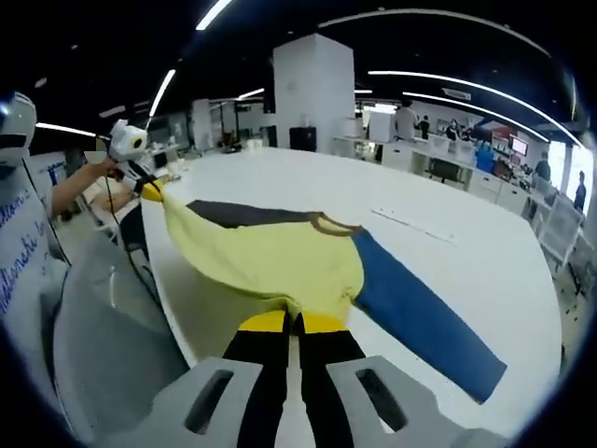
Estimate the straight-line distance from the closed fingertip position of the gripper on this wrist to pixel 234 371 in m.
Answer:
0.08

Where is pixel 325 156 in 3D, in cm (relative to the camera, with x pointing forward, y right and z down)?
(124.0, 19.9, -45.3)

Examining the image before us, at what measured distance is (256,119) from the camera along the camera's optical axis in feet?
17.51

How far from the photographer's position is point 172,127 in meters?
4.59

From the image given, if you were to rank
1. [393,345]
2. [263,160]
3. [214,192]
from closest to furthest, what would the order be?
[393,345] → [214,192] → [263,160]

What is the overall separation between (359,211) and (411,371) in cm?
44.8

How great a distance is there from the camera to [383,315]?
0.26 meters

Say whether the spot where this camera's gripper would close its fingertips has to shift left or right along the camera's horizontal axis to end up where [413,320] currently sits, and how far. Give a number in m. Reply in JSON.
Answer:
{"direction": "right", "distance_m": 0.170}

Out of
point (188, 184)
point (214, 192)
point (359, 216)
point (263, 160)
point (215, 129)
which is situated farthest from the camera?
point (215, 129)

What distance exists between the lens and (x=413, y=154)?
1.98m

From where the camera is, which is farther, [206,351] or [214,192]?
[214,192]

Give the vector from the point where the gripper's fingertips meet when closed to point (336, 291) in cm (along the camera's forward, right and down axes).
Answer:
(17.8, 5.6, 5.4)

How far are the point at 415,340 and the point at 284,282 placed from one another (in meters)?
0.24

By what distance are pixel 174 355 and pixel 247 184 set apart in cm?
69.9

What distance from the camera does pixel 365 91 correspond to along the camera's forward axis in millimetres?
5347

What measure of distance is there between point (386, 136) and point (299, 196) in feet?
6.99

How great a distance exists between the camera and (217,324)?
0.25 meters

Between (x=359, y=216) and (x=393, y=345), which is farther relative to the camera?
(x=359, y=216)

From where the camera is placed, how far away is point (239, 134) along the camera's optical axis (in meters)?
5.37

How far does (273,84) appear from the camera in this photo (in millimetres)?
2971

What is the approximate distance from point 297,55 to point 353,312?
356.8 centimetres

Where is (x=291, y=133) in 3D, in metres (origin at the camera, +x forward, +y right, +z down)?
(2.841, -0.052, -1.430)

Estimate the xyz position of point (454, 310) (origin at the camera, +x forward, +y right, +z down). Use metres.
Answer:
(0.232, 0.274, 0.146)

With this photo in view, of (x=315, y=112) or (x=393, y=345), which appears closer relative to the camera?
(x=393, y=345)

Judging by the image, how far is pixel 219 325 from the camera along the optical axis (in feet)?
0.83

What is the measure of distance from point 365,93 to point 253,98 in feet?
12.37

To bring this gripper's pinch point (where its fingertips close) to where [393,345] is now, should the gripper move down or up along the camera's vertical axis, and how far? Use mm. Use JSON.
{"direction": "down", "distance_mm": 111}
